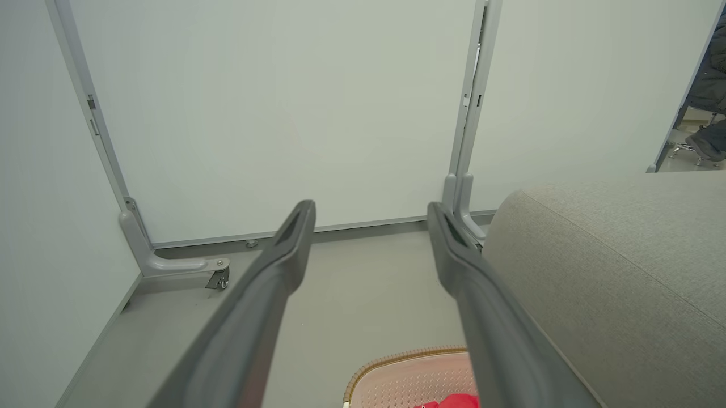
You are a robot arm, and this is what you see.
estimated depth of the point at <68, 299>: 0.468 meters
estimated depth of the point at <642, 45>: 0.913 meters
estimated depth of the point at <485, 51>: 0.802 meters
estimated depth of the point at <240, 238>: 0.878 meters
